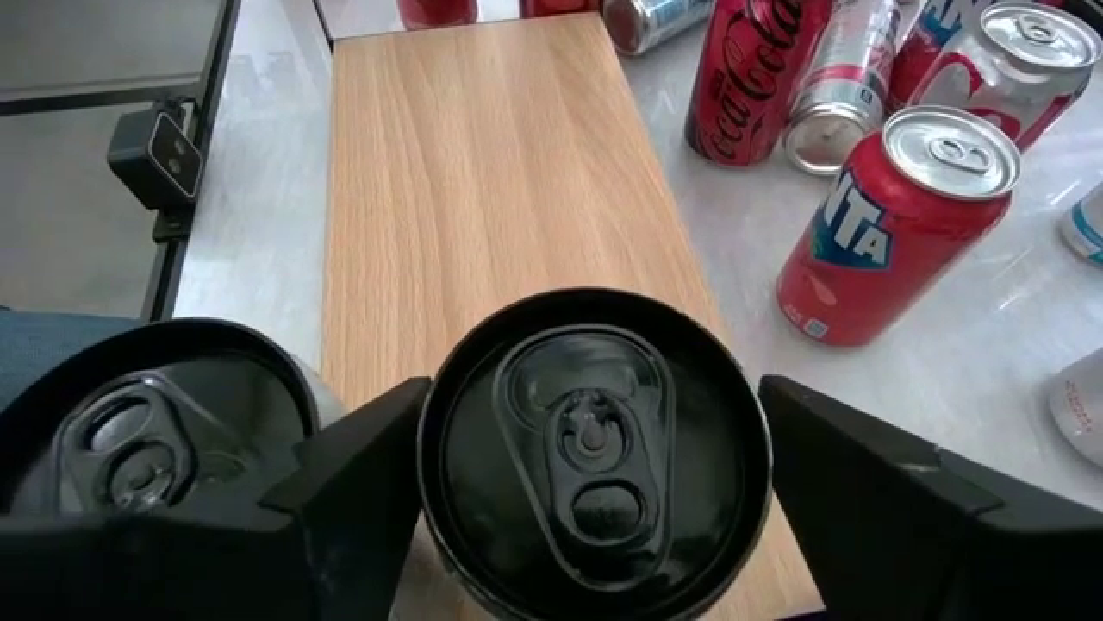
At a constant speed, which of the silver can seen at (x=836, y=112) or the red can seen at (x=917, y=200) would the camera reach sooner if heading straight for it?

The red can.

If I add a logo on one half, which half keeps it off the red can seen at (x=917, y=200), right or left?

Left.

Which side of the photo is the silver can seen at (x=836, y=112) on, left or right?

Right.

A puck slides from the silver can seen at (x=836, y=112) horizontally toward the left border of the image. Will it go over the image's central vertical line?

Yes.

Flicking between left and right images of a stereo camera here, which would appear to jump less: the red can seen at (x=917, y=200) or the silver can seen at (x=836, y=112)?

The silver can.

Suppose the red can seen at (x=917, y=200) and a cup placed at the exact middle of the image trade positions. Which way does the red can seen at (x=917, y=200) travel, right or left?

Left.

